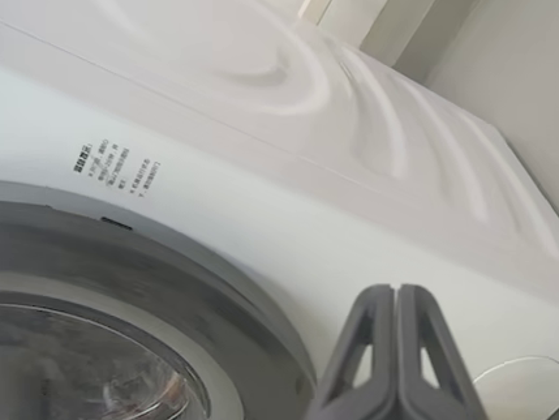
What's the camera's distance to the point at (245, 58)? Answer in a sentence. The z-distance from the camera to the point at (245, 58) is 624 mm.
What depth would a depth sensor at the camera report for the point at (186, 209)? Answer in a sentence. The point at (186, 209) is at a depth of 451 mm.
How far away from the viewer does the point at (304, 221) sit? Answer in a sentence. The point at (304, 221) appears at a camera distance of 458 mm.
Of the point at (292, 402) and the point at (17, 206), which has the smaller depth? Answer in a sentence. The point at (292, 402) and the point at (17, 206) differ in depth, and the closer of them is the point at (17, 206).
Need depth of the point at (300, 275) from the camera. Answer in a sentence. The range from the camera to the point at (300, 275) is 483 mm.
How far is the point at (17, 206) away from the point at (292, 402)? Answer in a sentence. From the point at (17, 206) to the point at (292, 402) it is 241 mm.
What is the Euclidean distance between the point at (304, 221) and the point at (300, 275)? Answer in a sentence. Between the point at (304, 221) and the point at (300, 275), the distance is 49 mm.
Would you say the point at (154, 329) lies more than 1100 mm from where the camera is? no
